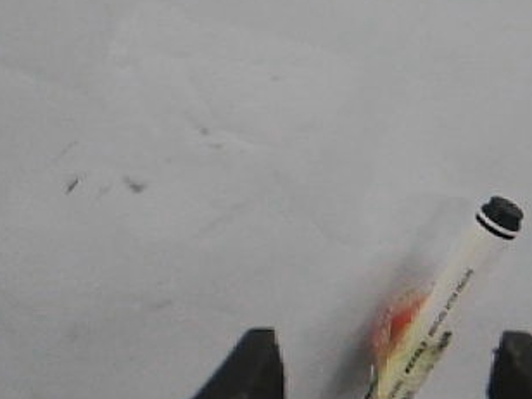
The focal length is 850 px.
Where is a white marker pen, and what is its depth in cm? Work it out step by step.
Position in the image: (417, 348)
Edge pixels: (392, 331), (437, 360)
Span in pixels = √((437 − 392)² + (360 − 331)²) = 54 px
True span ≈ 1.9 cm
Depth = focal length × true span / span in pixels = 850 × 1.9 / 54 = 29.9 cm
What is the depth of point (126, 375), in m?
0.293
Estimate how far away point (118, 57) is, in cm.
24.0
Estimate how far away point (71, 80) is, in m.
0.239
